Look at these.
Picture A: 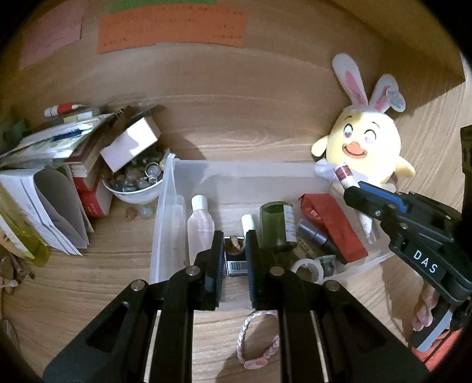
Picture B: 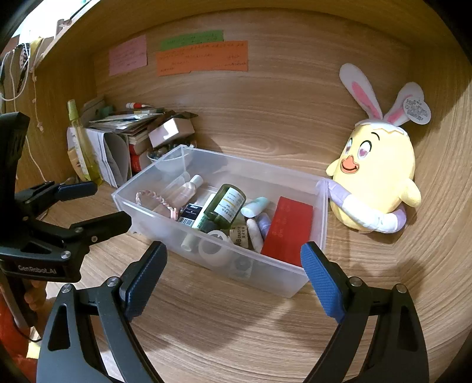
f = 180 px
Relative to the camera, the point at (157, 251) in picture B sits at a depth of 9 cm.
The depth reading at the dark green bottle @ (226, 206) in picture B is 24 cm.
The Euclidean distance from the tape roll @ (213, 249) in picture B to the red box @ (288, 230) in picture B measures 10 cm.
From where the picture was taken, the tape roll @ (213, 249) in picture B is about 17 cm away.
